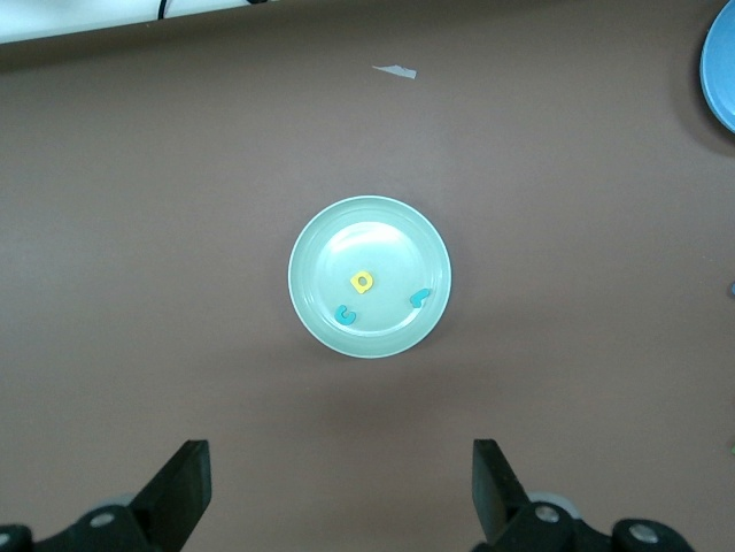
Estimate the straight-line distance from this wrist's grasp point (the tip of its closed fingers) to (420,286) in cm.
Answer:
40.6

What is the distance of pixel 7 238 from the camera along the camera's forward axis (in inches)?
22.77

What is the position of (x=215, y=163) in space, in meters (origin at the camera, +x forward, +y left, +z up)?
(0.563, 0.198, 0.149)

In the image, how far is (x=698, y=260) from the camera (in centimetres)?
55.3

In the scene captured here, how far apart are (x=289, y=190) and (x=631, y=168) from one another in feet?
1.400

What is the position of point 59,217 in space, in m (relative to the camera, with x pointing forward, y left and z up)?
(0.574, 0.406, 0.082)

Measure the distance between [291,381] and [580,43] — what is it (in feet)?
1.824

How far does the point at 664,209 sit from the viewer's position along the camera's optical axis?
0.551 metres

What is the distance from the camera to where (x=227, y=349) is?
579 millimetres

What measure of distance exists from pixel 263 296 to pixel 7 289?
1.123 ft

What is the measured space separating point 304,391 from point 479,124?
404mm

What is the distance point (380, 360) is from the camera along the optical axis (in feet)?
1.883

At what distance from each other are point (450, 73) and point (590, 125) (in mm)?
185

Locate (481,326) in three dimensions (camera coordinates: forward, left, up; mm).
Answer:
(567, -141, -57)

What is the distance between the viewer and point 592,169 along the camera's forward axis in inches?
21.66

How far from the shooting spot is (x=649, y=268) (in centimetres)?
55.6

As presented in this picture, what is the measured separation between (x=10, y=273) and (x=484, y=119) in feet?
2.114

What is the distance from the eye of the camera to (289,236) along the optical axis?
0.567m

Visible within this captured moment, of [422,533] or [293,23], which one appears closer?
[293,23]

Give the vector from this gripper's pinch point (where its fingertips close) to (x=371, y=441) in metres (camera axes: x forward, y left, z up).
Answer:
(0.417, -0.011, -0.147)

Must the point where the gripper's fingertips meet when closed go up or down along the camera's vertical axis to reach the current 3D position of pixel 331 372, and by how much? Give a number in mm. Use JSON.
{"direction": "down", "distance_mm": 55}

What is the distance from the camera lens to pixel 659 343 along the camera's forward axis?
562mm

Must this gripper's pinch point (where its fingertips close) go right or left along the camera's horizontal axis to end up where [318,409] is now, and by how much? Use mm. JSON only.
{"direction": "left", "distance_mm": 58}

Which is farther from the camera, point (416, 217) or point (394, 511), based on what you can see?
point (394, 511)
